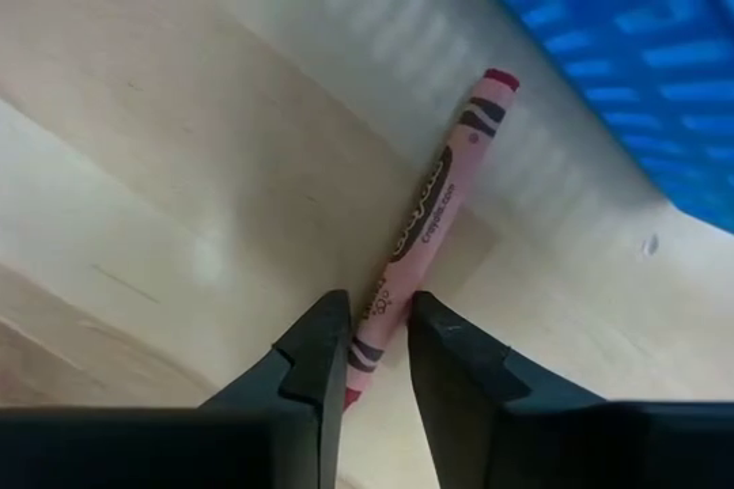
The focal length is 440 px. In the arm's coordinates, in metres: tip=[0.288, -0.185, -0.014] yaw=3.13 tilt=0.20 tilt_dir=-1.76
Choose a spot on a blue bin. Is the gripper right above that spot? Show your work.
Blue bin: pixel (672, 95)
Spot straight below the gripper: (385, 316)
Gap right in the image ≈ 0.043 m
Gap up in the image ≈ 0.048 m
Image right, in the arm's axes = (cos(yaw), sin(yaw)) = (cos(3.13), sin(3.13)) = (-1.000, 0.012)
Image up, in the arm's axes = (-sin(yaw), cos(yaw)) = (-0.012, -1.000)
Move = gap right · image right + gap up · image up = 0.043 · (-1.000, 0.012) + 0.048 · (-0.012, -1.000) = (-0.044, -0.047) m
Target = tip + move = (0.288, -0.185) + (-0.044, -0.047) = (0.244, -0.232) m
Length of the move = √((-0.044)² + (-0.047)²) = 0.064 m
Lined up (within 0.02 m)? 0.064 ≥ 0.02, so no
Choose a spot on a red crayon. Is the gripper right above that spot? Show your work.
Red crayon: pixel (426, 237)
Spot straight below the gripper: (385, 316)
Gap right in the image ≈ 0.008 m
Gap up in the image ≈ 0.020 m
Image right, in the arm's axes = (cos(yaw), sin(yaw)) = (cos(3.13), sin(3.13)) = (-1.000, 0.012)
Image up, in the arm's axes = (-sin(yaw), cos(yaw)) = (-0.012, -1.000)
Move = gap right · image right + gap up · image up = 0.008 · (-1.000, 0.012) + 0.020 · (-0.012, -1.000) = (-0.008, -0.020) m
Target = tip + move = (0.288, -0.185) + (-0.008, -0.020) = (0.280, -0.205) m
Length of the move = √((-0.008)² + (-0.020)²) = 0.022 m
Lined up (within 0.02 m)? 0.022 ≥ 0.02, so no
